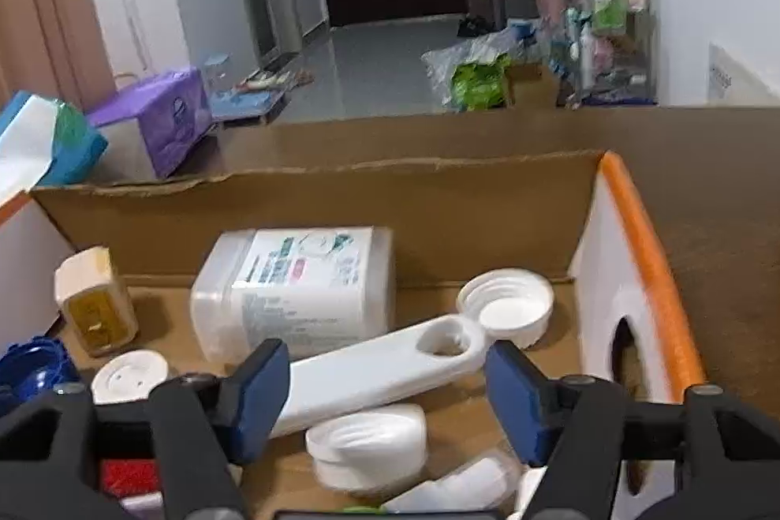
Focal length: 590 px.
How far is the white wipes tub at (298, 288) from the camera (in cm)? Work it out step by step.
Physical size ≈ 8.6 cm
Edges: (190, 300), (394, 289)
Size in the image = √((394 − 190)² + (300 − 289)²) = 204 px
Distance from the camera = focal length × physical size / size in the image = 590 × 8.6 / 204 = 24.9 cm
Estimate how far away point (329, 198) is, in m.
0.27
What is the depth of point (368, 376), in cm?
21.4
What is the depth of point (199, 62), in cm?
279.0
